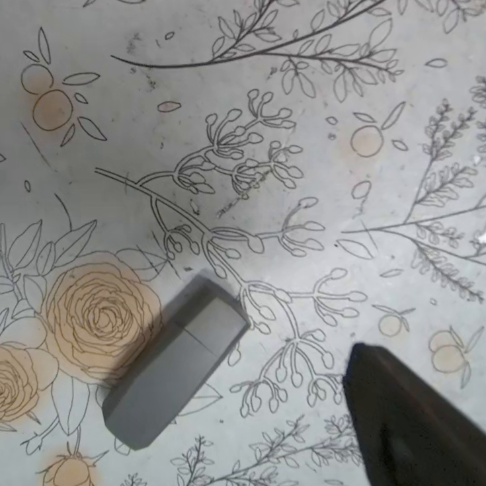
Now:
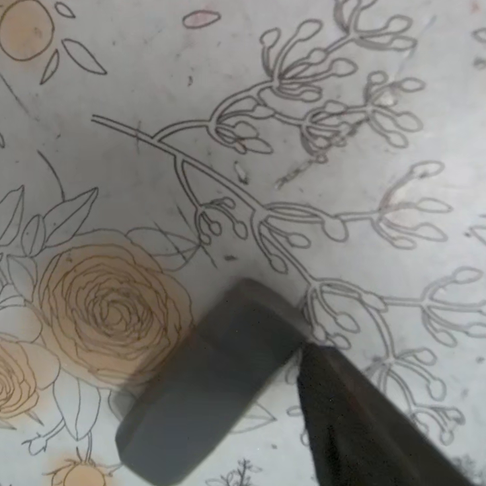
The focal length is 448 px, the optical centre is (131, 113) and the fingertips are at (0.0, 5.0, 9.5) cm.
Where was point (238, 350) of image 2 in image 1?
[198, 336]
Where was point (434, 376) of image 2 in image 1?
[325, 350]
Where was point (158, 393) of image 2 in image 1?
[137, 376]
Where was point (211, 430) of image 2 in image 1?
[175, 403]
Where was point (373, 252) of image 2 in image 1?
[281, 260]
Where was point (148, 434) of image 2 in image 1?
[129, 410]
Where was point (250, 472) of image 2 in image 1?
[204, 447]
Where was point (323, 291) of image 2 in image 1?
[250, 290]
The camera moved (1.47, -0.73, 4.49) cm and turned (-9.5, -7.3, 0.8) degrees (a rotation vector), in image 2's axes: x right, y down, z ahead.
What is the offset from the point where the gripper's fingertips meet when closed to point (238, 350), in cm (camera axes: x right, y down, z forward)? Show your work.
Same point in image 1: (198, 336)
Lens distortion: small
Corrected for the turn = (198, 336) rotated by (9.5, 7.3, -0.8) degrees = (254, 253)
Shift in y = 253 − 350 = -97 px
Pixels from centre = 253 − 113 = 140 px
Depth = (focal length × move down − pixels from centre × move ahead) ÷ shift = (448 × (-0.73) − 140 × 4.49) ÷ (-97) = (-327.04 − 628.6) ÷ (-97) = -955.64 ÷ (-97) = 9.9 cm
Right of the camera ≈ 2.4 cm
Down from the camera ≈ 4.9 cm
Offset = (right, down, depth) − fingertips = (2.4, 4.9, 9.9) − (0.0, 5.0, 9.5) = (2.4, -0.1, 0.4) cm
Is that point where the fingertips would close? maybe
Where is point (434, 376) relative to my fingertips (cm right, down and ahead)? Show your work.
Same point in image 1: (325, 350)
Lens distortion: small
Corrected for the turn = (325, 350) rotated by (9.5, 7.3, -0.8) degrees = (383, 270)
Shift in y = 270 − 376 = -106 px
Pixels from centre = 270 − 113 = 157 px
Depth = (focal length × move down − pixels from centre × move ahead) ÷ shift = (448 × (-0.73) − 157 × 4.49) ÷ (-106) = (-327.04 − 704.93) ÷ (-106) = -1031.97 ÷ (-106) = 9.7 cm
Right of the camera ≈ 6.6 cm
Down from the camera ≈ 5.4 cm
Offset = (right, down, depth) − fingertips = (6.6, 5.4, 9.7) − (0.0, 5.0, 9.5) = (6.6, 0.4, 0.2) cm
Is that point where the fingertips would close? no
